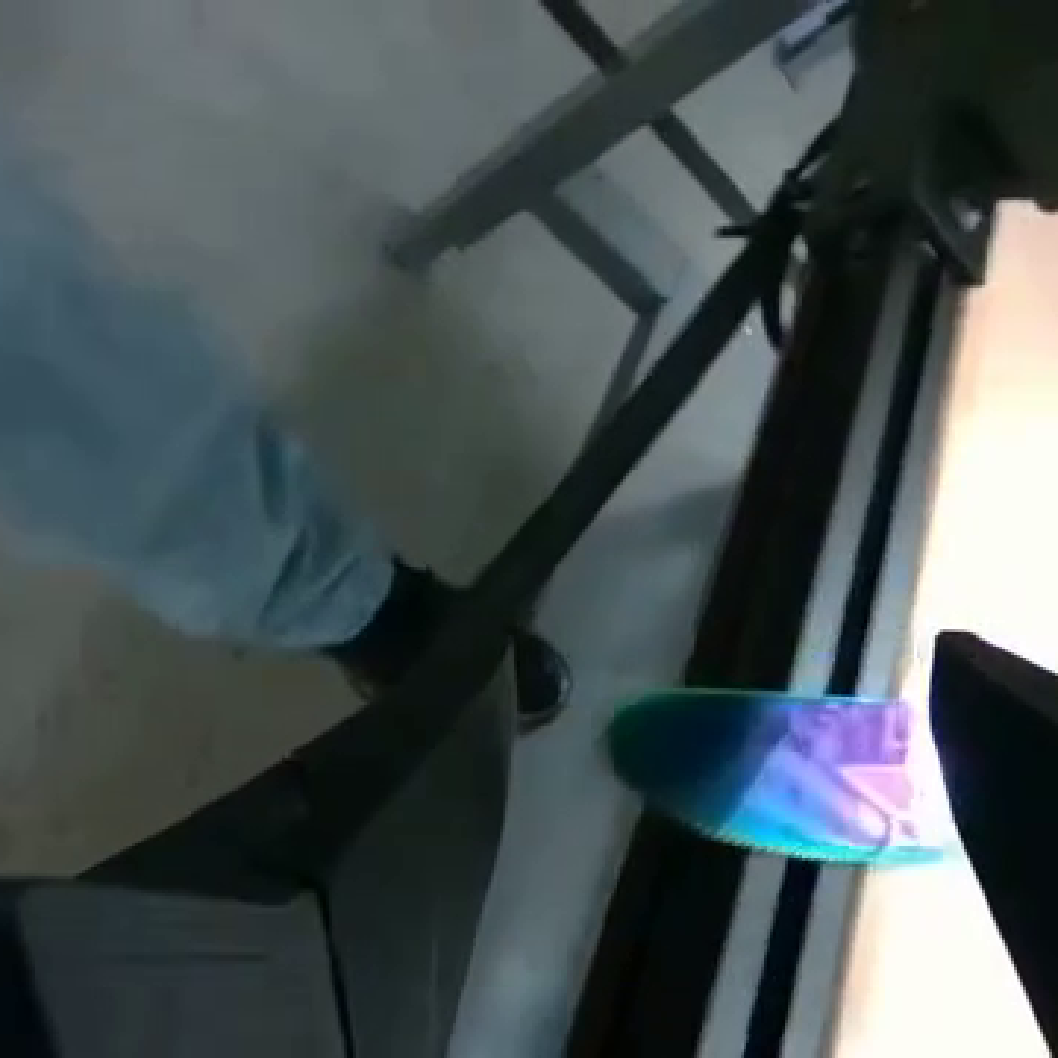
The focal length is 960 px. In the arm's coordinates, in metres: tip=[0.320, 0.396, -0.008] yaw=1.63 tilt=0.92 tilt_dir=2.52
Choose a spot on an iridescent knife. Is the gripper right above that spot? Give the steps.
Iridescent knife: at (794, 780)
Spot straight below the gripper: (750, 691)
Error right in the picture ≈ 0.003 m
Error up in the picture ≈ -0.009 m
Picture right, in the arm's axes = (cos(yaw), sin(yaw)) = (cos(1.63), sin(1.63)) = (-0.059, 0.998)
Picture up, in the arm's axes = (-sin(yaw), cos(yaw)) = (-0.998, -0.059)
Move = error right · picture right + error up · picture up = 0.003 · (-0.059, 0.998) + (-0.009) · (-0.998, -0.059) = (0.009, 0.004) m
Target = tip + move = (0.320, 0.396) + (0.009, 0.004) = (0.329, 0.400) m
Distance to move = √(0.009² + 0.004²) = 0.010 m
Lined up (within 0.02 m)? 0.010 < 0.02, so yes
